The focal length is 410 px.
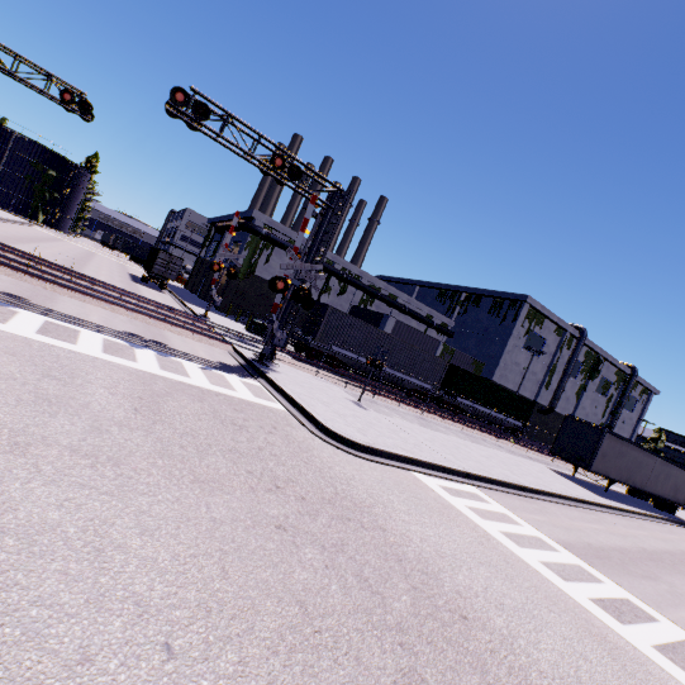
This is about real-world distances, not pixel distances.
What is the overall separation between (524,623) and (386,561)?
2.12 meters

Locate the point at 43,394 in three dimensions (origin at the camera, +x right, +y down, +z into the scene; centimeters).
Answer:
(-471, 82, 639)

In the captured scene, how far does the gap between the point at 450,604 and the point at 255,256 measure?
39807mm

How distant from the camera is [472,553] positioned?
7.40 metres

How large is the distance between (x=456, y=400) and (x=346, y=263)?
20.2 metres

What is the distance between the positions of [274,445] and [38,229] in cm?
6076

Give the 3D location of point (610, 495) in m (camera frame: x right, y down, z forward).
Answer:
(17.02, 9.73, 25.62)

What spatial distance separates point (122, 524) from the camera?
13.8 ft

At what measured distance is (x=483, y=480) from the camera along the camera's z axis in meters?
13.8

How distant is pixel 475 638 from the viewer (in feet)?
15.9

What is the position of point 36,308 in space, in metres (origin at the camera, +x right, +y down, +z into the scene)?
(-8.75, -0.97, 11.59)

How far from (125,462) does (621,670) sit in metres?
7.33

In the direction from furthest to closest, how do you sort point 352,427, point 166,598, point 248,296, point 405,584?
point 248,296
point 352,427
point 405,584
point 166,598

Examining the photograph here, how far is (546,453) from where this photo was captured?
3582 centimetres

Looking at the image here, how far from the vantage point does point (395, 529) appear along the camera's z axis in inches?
276

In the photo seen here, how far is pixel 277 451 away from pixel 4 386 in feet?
15.3

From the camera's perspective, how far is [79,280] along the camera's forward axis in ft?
67.4

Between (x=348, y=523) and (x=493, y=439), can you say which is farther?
(x=493, y=439)

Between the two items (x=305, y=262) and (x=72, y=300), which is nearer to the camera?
(x=72, y=300)

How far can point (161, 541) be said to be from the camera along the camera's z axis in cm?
420

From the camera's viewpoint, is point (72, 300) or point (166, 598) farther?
point (72, 300)

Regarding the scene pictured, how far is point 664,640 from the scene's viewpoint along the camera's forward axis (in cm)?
723

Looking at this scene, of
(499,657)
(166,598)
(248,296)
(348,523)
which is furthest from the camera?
(248,296)
